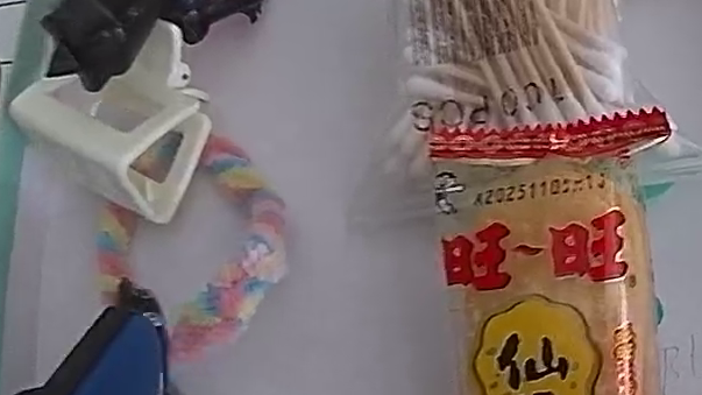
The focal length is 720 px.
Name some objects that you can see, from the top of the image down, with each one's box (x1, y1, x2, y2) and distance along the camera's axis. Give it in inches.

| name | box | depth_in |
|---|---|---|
| white plastic part | [10, 21, 211, 224] | 6.8 |
| pastel braided hair tie | [97, 133, 286, 361] | 6.5 |

